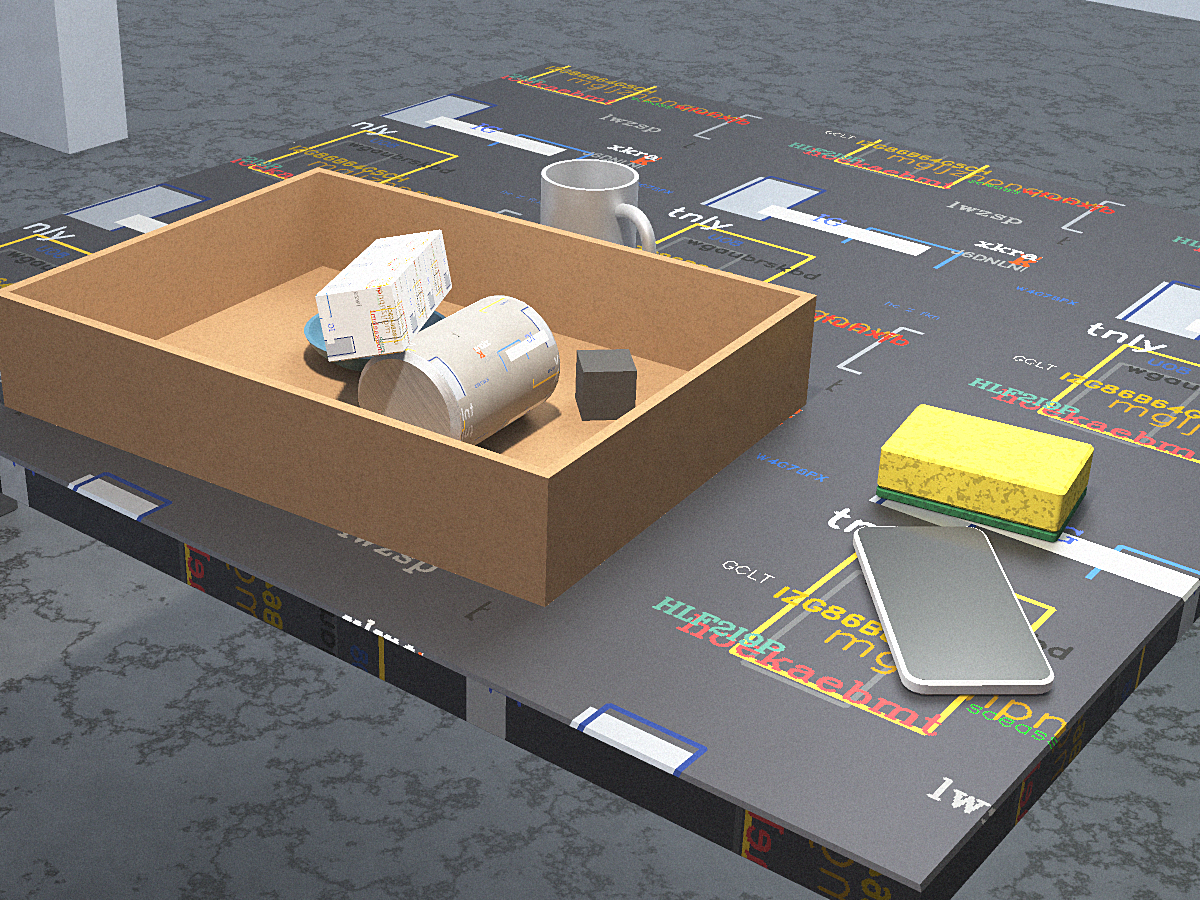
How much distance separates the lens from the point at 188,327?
1237 millimetres

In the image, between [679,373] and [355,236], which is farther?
[355,236]

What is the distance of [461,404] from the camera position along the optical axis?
40.63 inches

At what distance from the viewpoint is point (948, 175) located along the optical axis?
159.6 cm

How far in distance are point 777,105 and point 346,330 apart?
3.421 meters

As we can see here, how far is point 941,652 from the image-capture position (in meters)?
0.903

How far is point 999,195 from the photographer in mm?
1553

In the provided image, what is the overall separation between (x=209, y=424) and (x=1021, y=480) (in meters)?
0.455

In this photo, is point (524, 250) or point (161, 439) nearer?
point (161, 439)

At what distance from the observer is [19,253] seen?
135.4 cm

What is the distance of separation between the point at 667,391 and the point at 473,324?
0.137 metres

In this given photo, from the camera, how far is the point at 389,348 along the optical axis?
1.028 m

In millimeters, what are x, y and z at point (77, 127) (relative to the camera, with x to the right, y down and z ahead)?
(-1082, -668, 3797)

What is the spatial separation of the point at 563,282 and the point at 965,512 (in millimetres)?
335

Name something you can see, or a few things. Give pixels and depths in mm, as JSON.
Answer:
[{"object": "phone", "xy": [950, 612], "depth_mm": 937}, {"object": "block", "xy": [605, 384], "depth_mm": 1122}]

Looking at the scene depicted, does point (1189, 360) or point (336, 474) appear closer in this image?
point (336, 474)

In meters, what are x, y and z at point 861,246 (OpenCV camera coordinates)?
(0.204, -0.159, 1.431)

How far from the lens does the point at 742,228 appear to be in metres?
1.458
